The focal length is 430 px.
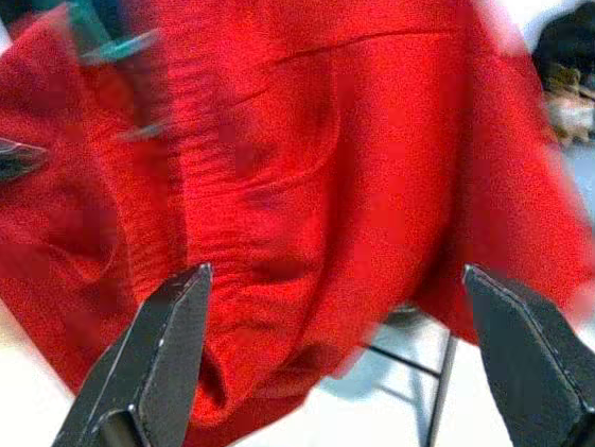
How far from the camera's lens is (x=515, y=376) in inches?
3.34

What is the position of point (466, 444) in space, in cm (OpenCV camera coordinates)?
(33.1, 43.3, 82.8)

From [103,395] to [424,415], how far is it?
3.055ft

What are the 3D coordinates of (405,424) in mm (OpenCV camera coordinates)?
(222, 411, 868)

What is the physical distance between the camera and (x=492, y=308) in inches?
3.75

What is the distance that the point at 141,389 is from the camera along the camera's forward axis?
0.07 meters

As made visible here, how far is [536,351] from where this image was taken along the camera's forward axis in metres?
0.08

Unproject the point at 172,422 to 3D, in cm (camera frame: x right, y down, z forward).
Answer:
(-2.3, 3.7, 8.0)

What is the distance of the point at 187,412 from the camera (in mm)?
88

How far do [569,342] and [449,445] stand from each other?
89.8 centimetres

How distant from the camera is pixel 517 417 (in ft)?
0.28

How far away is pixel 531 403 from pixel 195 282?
72mm

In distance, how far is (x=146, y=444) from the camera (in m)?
0.07

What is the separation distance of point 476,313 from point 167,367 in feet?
0.24

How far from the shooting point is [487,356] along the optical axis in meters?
0.10

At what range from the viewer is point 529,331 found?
0.264ft

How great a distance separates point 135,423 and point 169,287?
0.03m
